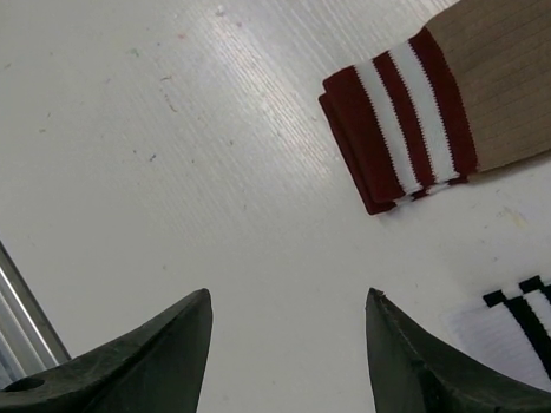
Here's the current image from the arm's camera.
### Pushing it away from the image centre, which direction does the maroon-and-white striped cuff go: left or right?
right

### If this photo were printed on thin paper and viewed from the front, which side would the maroon-and-white striped cuff be on, left or right?
right

